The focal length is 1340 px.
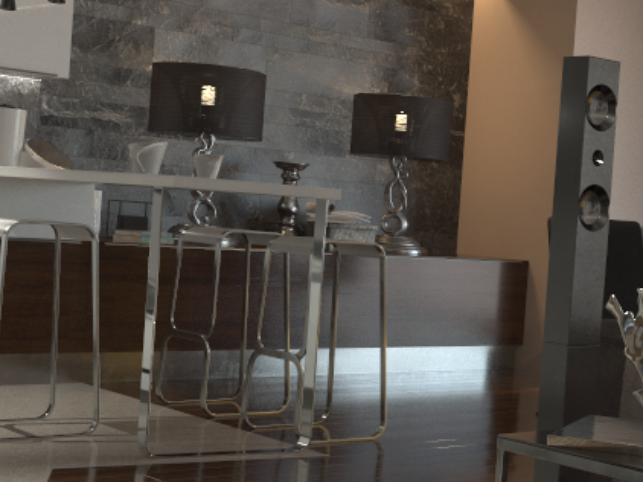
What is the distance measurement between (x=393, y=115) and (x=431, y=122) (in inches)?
9.2

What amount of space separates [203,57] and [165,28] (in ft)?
0.89

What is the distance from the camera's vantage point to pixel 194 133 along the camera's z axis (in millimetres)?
7748

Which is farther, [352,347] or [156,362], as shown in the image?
[352,347]

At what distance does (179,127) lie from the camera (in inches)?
283

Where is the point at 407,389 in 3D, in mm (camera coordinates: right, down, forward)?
(453, 786, 7131)

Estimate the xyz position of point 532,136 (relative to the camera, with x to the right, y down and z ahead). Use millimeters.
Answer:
(1320, -661, 8387)

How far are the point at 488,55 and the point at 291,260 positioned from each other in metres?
2.28

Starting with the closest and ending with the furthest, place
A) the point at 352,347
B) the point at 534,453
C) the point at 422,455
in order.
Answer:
the point at 534,453 → the point at 422,455 → the point at 352,347

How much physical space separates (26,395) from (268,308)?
147 centimetres

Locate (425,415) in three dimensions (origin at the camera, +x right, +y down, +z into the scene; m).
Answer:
(0.48, 0.81, 6.24)

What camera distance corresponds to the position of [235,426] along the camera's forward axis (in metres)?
5.71

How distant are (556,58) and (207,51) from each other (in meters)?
2.11

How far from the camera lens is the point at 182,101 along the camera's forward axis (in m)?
7.19

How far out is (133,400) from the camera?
6.29m

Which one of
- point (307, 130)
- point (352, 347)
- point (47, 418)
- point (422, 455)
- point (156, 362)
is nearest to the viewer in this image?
point (422, 455)

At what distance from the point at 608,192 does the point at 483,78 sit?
6205mm

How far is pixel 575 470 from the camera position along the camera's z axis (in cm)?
268

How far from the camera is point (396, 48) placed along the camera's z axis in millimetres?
8564

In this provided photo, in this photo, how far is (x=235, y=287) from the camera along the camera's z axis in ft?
23.6

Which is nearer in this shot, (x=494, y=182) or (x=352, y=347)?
(x=352, y=347)

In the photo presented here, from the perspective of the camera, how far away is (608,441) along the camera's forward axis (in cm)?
214

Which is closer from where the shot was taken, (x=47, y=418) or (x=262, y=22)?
(x=47, y=418)
